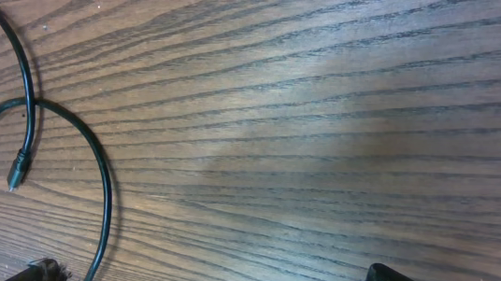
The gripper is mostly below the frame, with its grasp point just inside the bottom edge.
Input: which way to nudge the arm for the small plug at pixel (21, 164), left or right
Output: Left
Input: Along the gripper's axis, how far is the small plug at pixel (21, 164) ahead of the jaws in metres?
Output: Approx. 0.128 m
